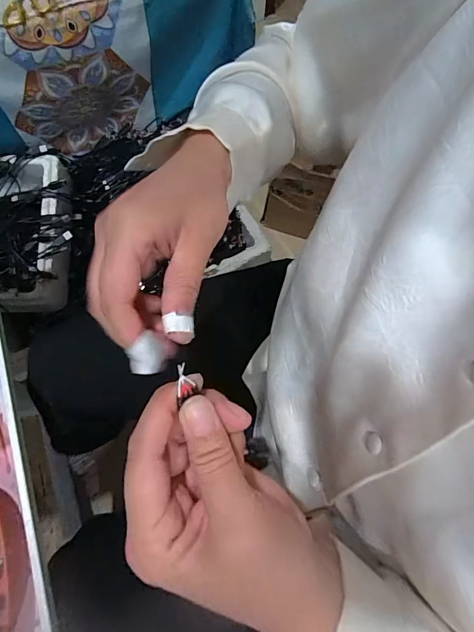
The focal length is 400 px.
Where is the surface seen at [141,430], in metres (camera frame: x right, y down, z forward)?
(-0.047, 0.050, 0.194)

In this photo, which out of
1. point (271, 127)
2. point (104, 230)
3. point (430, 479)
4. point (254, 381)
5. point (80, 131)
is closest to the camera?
point (104, 230)

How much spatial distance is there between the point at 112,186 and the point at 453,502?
67.9cm

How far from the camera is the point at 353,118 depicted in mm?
298

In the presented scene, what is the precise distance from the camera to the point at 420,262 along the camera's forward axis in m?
0.22

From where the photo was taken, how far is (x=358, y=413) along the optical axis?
10.28 inches

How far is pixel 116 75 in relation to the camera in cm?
70.8

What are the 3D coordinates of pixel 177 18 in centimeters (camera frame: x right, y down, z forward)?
(-12.0, -60.4, 69.2)

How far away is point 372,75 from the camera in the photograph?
254 mm

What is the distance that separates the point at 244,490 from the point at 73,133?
89.6 cm

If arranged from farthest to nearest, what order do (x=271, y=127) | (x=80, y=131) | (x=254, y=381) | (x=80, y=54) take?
(x=80, y=131)
(x=80, y=54)
(x=254, y=381)
(x=271, y=127)

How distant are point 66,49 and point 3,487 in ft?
2.23

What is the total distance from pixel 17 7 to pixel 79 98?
0.19 m

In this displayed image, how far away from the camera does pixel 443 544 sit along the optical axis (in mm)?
227

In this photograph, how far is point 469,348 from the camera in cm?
21.3

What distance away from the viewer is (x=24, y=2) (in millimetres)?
559

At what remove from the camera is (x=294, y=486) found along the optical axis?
12.36 inches

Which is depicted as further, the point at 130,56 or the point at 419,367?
the point at 130,56

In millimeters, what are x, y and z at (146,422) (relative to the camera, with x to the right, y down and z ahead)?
(-45, 46, 195)

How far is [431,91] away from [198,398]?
200 mm

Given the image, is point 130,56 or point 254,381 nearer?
point 254,381

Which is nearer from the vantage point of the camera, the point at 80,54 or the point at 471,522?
the point at 471,522

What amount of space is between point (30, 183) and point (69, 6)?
0.34 metres
